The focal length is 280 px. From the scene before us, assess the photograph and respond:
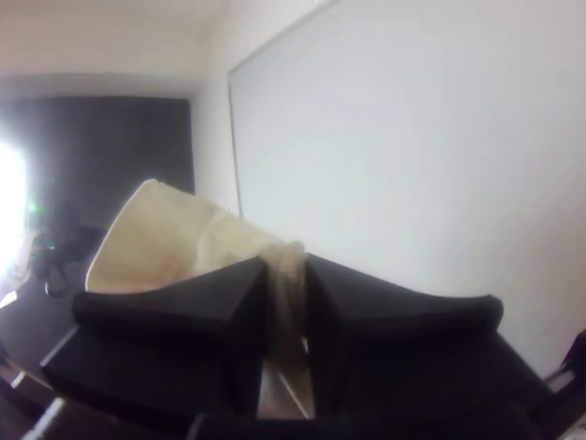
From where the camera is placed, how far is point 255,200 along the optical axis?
3.805 feet

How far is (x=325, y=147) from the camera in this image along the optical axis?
84.8 centimetres

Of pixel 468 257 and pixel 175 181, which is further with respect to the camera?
pixel 175 181

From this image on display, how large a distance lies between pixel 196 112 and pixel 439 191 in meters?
1.372

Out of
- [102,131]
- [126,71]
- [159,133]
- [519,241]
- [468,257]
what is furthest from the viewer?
[159,133]

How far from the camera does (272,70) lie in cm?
95.6

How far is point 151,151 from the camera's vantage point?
1512 mm

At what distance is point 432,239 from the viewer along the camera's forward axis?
2.128 ft

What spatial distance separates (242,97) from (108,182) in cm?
93.6

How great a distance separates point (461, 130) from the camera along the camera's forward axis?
1.773 feet

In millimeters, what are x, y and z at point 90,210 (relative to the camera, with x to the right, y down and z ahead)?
(-1142, -18, 1282)

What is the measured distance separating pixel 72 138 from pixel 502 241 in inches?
75.67

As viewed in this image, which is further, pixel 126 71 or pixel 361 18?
pixel 126 71

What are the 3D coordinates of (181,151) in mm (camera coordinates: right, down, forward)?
(-708, -420, 1642)

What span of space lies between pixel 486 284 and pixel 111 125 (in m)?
1.861

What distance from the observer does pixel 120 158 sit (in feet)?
4.557

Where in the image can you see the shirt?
(159, 236)

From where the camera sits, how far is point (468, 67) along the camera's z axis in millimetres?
486
